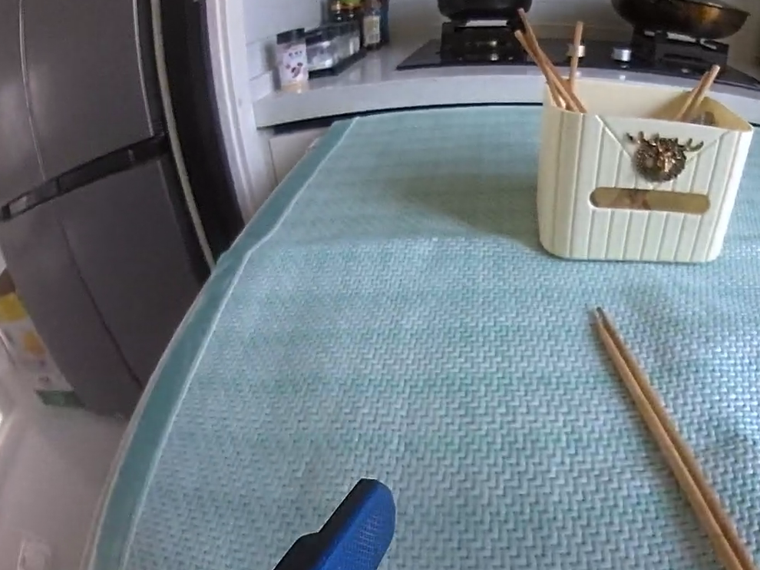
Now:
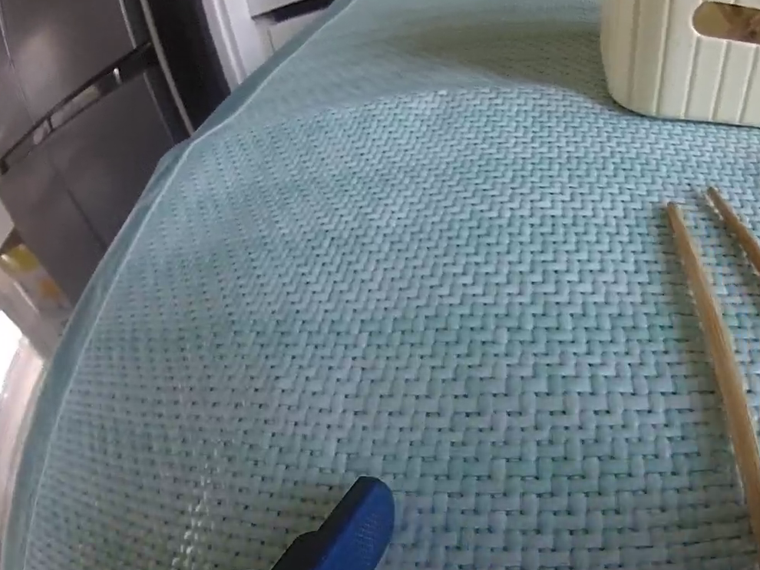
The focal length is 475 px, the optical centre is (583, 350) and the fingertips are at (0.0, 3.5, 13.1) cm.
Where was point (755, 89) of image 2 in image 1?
[631, 237]
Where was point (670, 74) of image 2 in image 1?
[576, 233]
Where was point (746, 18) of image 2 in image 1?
[623, 194]
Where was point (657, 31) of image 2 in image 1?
[568, 208]
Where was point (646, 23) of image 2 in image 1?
[561, 203]
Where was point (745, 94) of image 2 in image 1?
[625, 241]
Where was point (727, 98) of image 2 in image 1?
[613, 245]
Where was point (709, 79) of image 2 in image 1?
[601, 234]
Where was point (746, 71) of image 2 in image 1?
[625, 227]
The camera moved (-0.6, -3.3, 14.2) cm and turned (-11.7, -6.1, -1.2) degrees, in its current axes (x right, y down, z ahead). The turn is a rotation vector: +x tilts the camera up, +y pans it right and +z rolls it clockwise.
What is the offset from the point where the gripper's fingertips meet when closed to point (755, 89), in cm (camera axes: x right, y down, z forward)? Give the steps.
Match in image 1: (631, 237)
Lens distortion: too large to triangulate
Depth ≈ 20.0 cm
Right of the camera ≈ 8.6 cm
Down from the camera ≈ -13.0 cm
From the fingertips = (right, down, depth) − fingertips = (8.6, -13.0, 20.0) − (0.0, 3.5, 13.1) = (8.6, -16.5, 6.9) cm
Between the fingers? no
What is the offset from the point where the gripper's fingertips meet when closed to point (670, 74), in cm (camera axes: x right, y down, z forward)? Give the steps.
Match in image 1: (576, 233)
Lens distortion: too large to triangulate
Depth ≈ 19.7 cm
Right of the camera ≈ 4.2 cm
Down from the camera ≈ -13.2 cm
From the fingertips = (right, down, depth) − fingertips = (4.2, -13.2, 19.7) − (0.0, 3.5, 13.1) = (4.2, -16.7, 6.6) cm
Between the fingers? no
